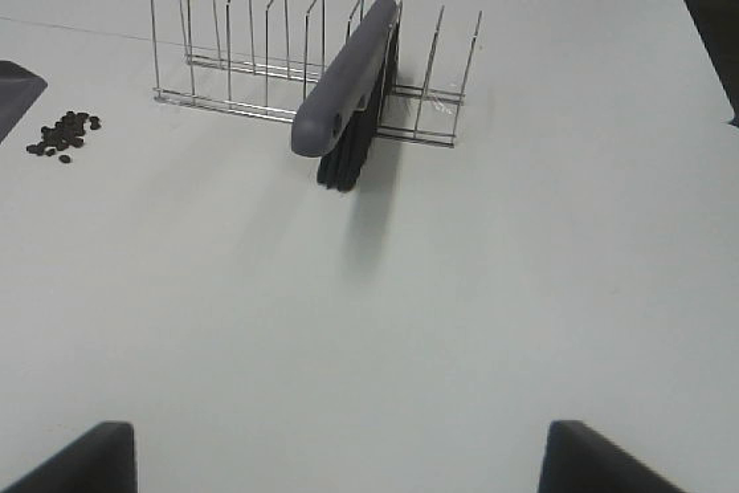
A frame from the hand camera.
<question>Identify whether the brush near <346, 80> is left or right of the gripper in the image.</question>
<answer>Right</answer>
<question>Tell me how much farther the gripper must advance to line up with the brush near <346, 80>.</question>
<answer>0.376 meters</answer>
